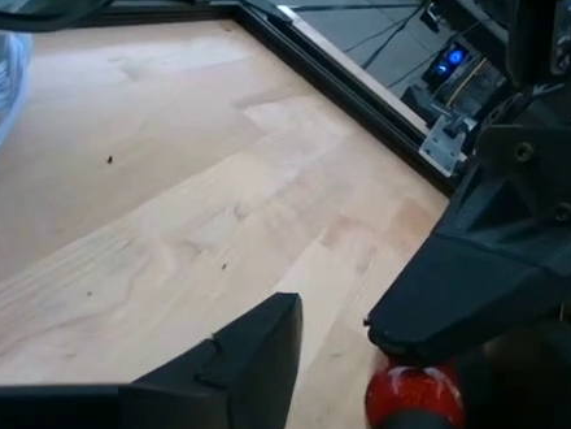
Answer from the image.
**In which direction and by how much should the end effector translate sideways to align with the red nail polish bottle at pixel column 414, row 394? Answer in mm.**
1 to the right

